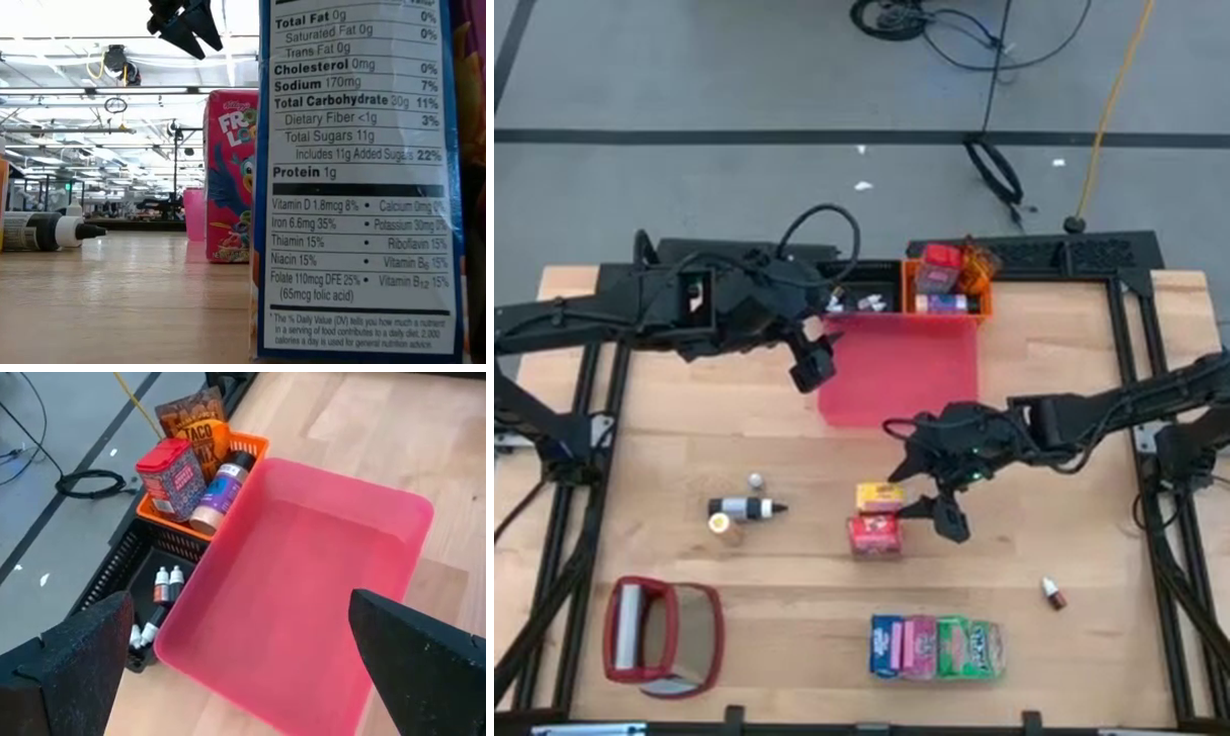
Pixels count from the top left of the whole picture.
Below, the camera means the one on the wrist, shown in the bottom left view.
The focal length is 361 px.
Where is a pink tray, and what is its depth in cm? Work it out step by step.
Pixel: (313, 581)
Opposite edges: (247, 711), (332, 474)
Size in the image = √((332 - 247)² + (711 - 474)²) = 252 px
True size ≈ 26.0 cm
Depth = focal length × true size / size in the image = 361 × 26.0 / 252 = 37.2 cm
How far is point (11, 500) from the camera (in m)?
1.838
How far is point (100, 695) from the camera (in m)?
0.083
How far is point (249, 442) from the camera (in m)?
0.449
